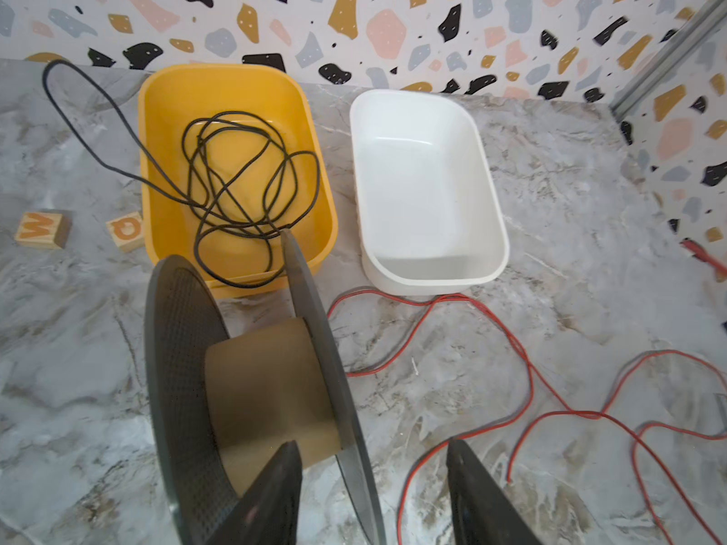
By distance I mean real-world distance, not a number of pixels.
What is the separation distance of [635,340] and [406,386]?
0.327m

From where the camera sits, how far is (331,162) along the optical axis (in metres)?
0.412

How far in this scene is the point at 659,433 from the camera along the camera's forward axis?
345 millimetres

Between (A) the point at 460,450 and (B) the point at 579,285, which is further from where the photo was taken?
(B) the point at 579,285

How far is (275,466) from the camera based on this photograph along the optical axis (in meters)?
0.077

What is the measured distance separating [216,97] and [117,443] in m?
0.342

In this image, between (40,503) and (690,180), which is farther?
(690,180)

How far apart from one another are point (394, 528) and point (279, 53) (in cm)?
55.1

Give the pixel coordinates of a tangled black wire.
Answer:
(237, 180)

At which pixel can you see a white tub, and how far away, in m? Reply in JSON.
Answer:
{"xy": [489, 189], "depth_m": 0.357}

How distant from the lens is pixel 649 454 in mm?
332

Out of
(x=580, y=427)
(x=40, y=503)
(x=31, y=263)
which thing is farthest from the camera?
(x=580, y=427)

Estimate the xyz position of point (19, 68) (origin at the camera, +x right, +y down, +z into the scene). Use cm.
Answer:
(-39.6, -22.1, 38.5)

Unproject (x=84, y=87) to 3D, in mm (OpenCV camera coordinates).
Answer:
(-331, -205, 391)

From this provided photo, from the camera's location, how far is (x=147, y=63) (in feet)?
1.419

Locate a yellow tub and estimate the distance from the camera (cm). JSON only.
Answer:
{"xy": [153, 141], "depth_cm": 31.5}

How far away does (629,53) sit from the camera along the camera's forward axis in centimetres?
52.3

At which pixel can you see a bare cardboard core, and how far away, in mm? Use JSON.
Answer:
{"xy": [271, 392], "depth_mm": 164}

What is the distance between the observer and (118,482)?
0.822 feet

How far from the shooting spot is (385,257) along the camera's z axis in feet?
1.214

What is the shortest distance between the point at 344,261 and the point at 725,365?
54.3 centimetres
